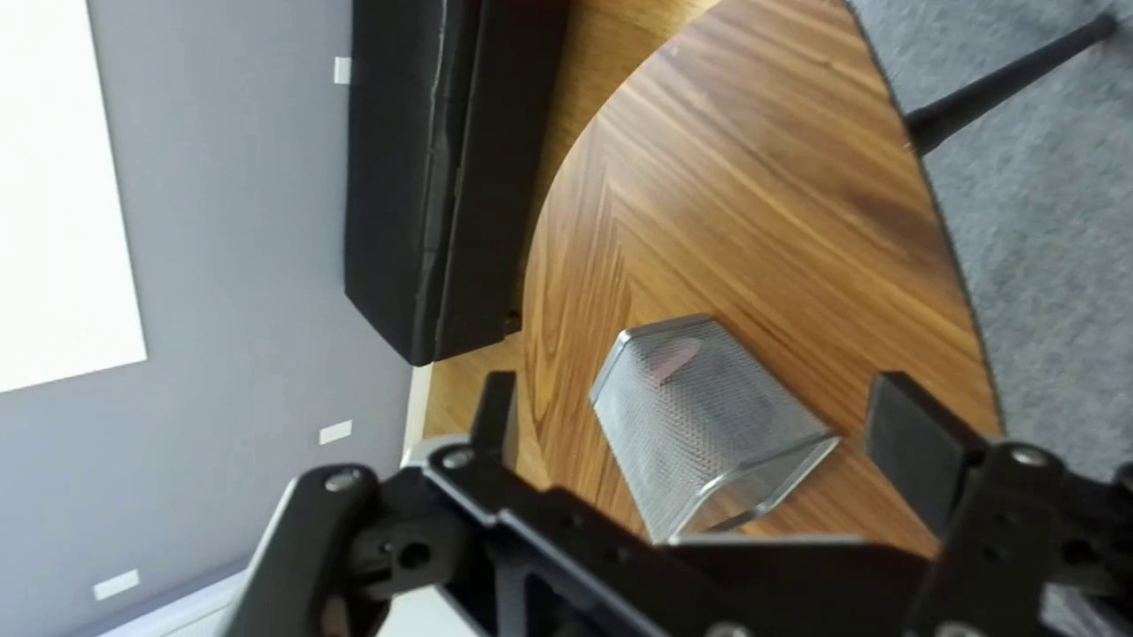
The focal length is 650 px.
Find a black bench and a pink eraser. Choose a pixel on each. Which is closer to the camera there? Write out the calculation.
Black bench: at (442, 176), depth ≈ 171.8 cm
Pink eraser: at (674, 359), depth ≈ 37.2 cm
Compare the depths: 37.2 < 171.8
Answer: pink eraser
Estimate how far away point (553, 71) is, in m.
1.767
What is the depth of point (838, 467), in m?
0.380
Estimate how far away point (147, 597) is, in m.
2.623
